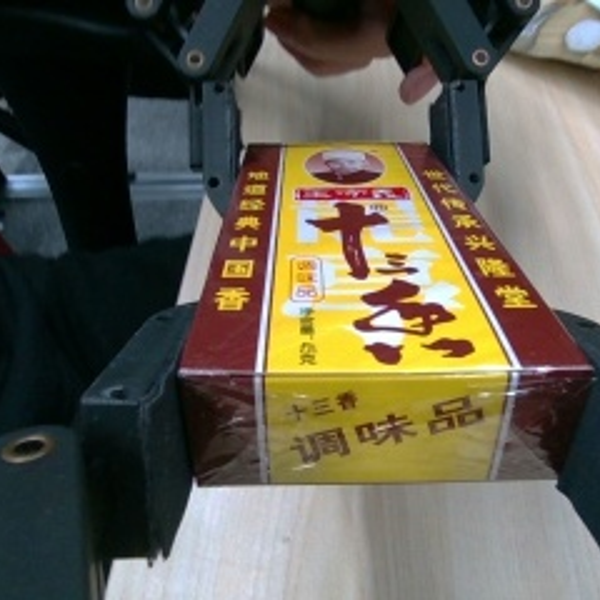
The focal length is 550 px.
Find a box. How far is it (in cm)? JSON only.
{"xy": [383, 368], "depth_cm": 7.3}
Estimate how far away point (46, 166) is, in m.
0.44
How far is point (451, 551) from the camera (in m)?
0.16
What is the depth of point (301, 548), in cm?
16.8
